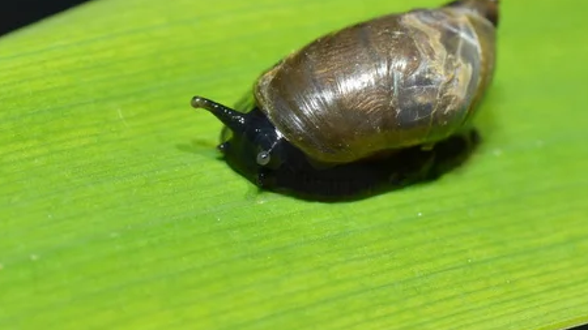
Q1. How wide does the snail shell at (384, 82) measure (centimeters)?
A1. 0.6cm

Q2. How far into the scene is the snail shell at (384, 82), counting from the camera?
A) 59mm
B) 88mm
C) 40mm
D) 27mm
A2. A) 59mm

